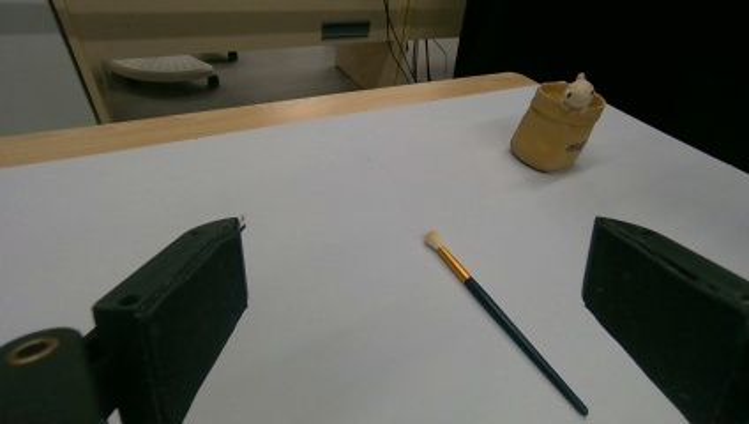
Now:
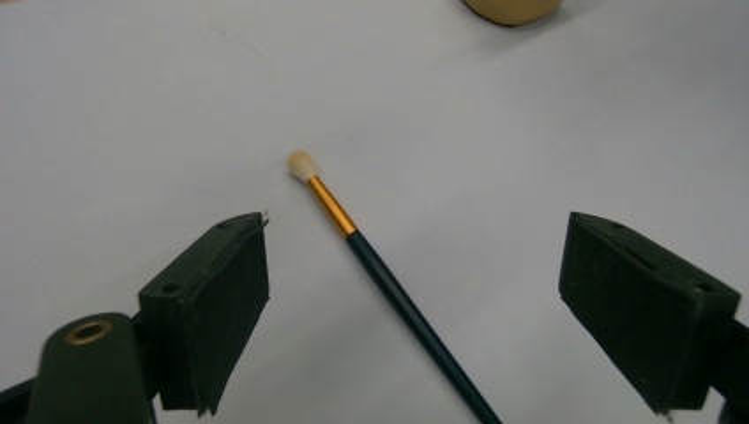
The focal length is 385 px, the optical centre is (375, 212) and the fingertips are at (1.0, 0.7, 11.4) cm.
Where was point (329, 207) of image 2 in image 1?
[454, 263]
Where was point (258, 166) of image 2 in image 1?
[401, 238]
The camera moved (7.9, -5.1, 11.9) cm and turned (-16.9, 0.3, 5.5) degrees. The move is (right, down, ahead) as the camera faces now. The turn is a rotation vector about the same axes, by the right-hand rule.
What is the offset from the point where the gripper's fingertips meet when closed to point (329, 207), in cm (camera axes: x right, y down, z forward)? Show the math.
In image 1: (454, 263)
Lens distortion: small
Corrected for the turn = (454, 263) rotated by (16.9, -0.3, -5.5) degrees = (452, 141)
Disparity in x = 452 - 329 = 123 px
Pixels from centre = 452 - 375 = 77 px
Depth = (focal length * move right - pixels from centre * move ahead) / disparity = (385 * 7.9 - 77 * 11.9) / 123 = (3041.5 - 916.3) / 123 = 2125.2 / 123 = 17.3 cm
Right of the camera = (x - centre x) * depth / focal length = (329 - 375) * 17.3 / 385 = -2.1 cm
Down from the camera = (y - centre y) * depth / focal length = (207 - 212) * 17.3 / 385 = -0.2 cm
From the fingertips = (right, down, depth) - fingertips = (-2.1, -0.2, 17.3) - (1.0, 0.7, 11.4) = (-3.1, -0.9, 5.9) cm
Would the fingertips close on that exact spot? no
